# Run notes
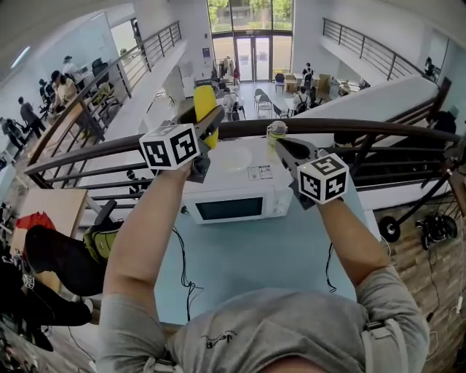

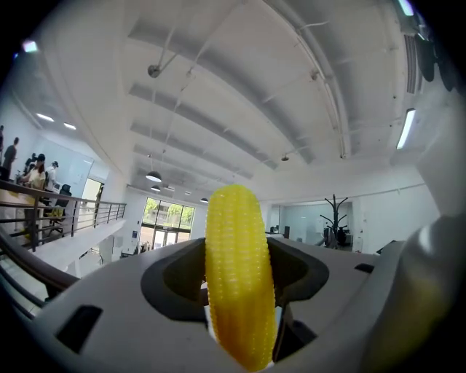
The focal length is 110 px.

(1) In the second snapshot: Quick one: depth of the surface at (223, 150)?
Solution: About 3.91 m.
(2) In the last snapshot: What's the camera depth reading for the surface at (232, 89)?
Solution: About 1.60 m.
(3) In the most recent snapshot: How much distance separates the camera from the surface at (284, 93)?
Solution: About 1.65 m.
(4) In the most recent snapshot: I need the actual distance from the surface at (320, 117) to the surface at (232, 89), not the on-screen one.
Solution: About 2.00 m.
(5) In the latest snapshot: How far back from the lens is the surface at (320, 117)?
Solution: About 1.85 m.
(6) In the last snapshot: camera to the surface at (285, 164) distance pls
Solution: About 4.08 m.
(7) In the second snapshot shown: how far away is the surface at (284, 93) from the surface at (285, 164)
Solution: About 2.82 m.
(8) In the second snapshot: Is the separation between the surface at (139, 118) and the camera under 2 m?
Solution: No.
